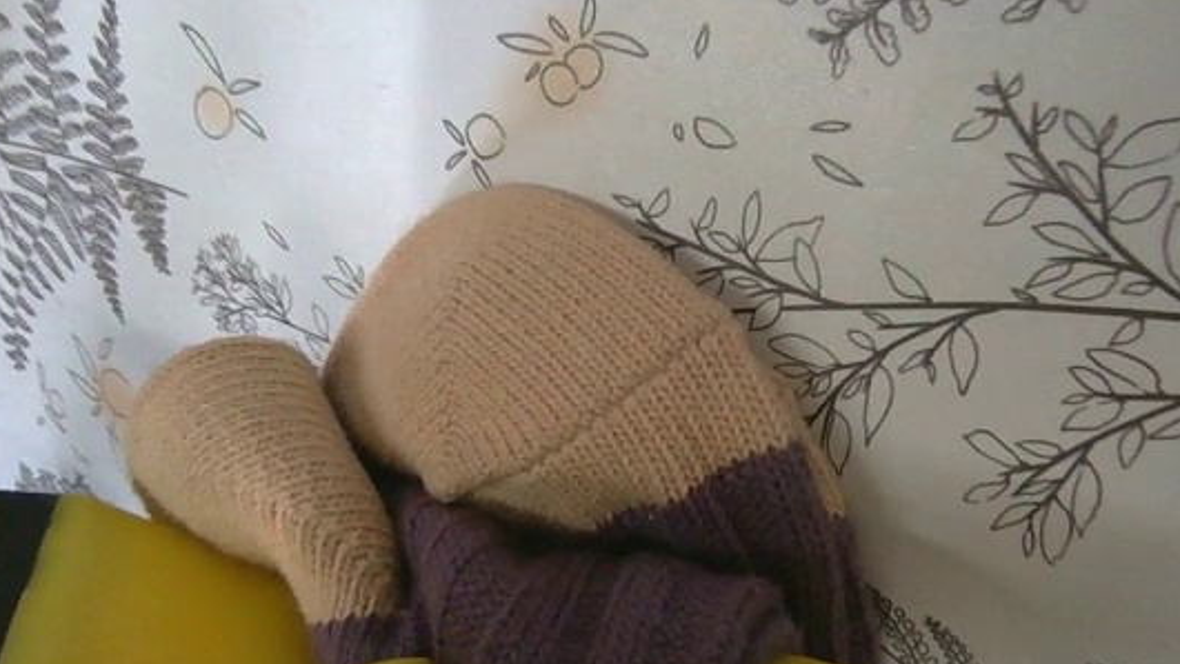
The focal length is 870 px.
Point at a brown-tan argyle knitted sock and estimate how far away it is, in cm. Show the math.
Location: (238, 451)
Opposite edges: (187, 352), (321, 620)
Size in pixels = sqrt((321 - 187)^2 + (620 - 352)^2) = 300 px
Real size ≈ 3.6 cm
Distance from the camera = focal length * real size / size in pixels = 870 * 3.6 / 300 = 10.4 cm
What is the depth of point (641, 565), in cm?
9.1
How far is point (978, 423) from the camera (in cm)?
8.9
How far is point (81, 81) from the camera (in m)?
0.149
